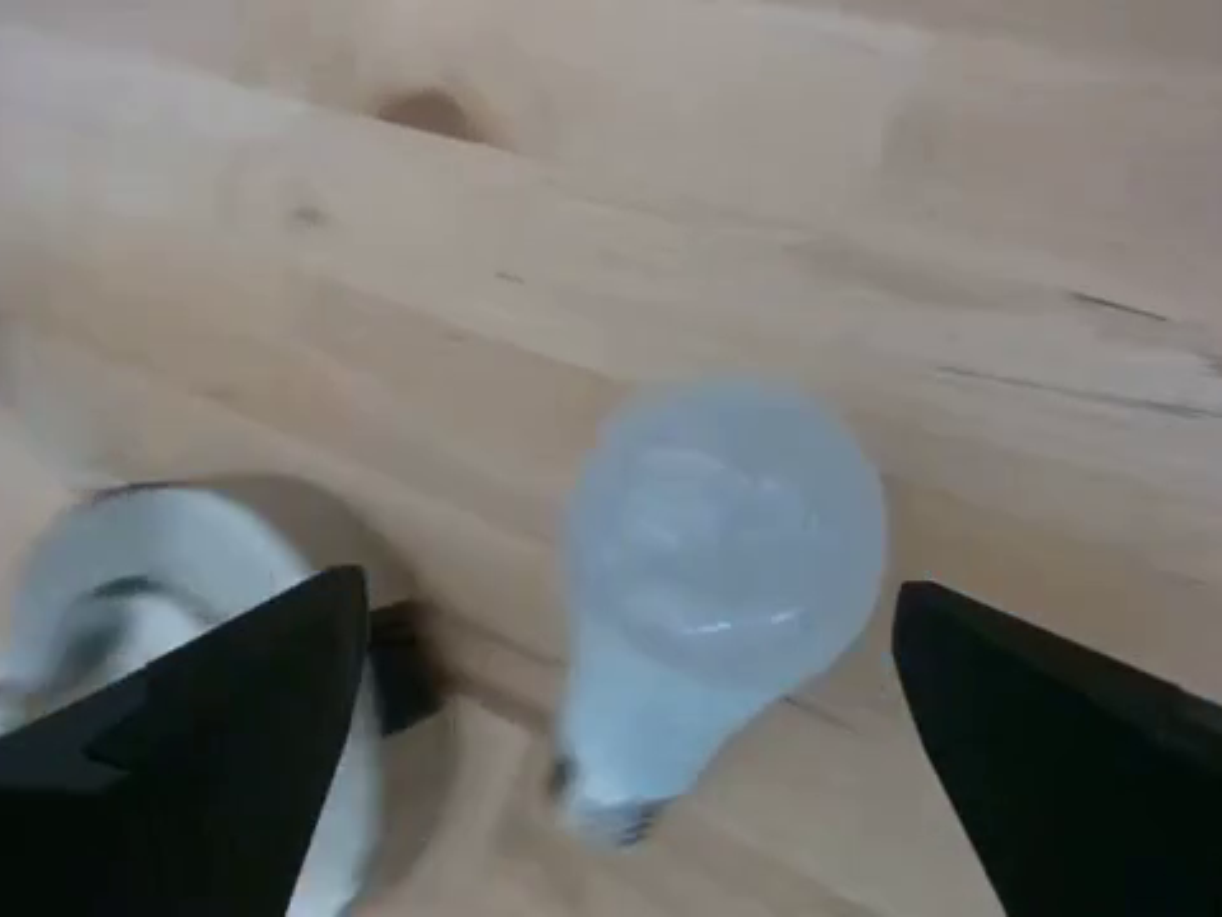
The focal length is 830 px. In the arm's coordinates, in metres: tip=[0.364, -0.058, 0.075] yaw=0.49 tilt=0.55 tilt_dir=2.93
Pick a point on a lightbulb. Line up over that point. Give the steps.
Lightbulb: pixel (721, 574)
Where the gripper would land: (700, 571)
Error right in the picture ≈ 0.003 m
Error up in the picture ≈ -0.001 m
Picture right, in the arm's axes = (cos(yaw), sin(yaw)) = (cos(0.49), sin(0.49)) = (0.882, 0.471)
Picture up, in the arm's axes = (-sin(yaw), cos(yaw)) = (-0.471, 0.882)
Move = error right × picture right + error up × picture up = 0.003 × (0.882, 0.471) + (-0.001) × (-0.471, 0.882) = (0.003, 0.001) m
New position = tip + move = (0.364, -0.058) + (0.003, 0.001) = (0.367, -0.057) m
Length of the move = √(0.003² + 0.001²) = 0.003 m
Lined up before the move (within 0.02 m)? 0.003 < 0.02, so yes
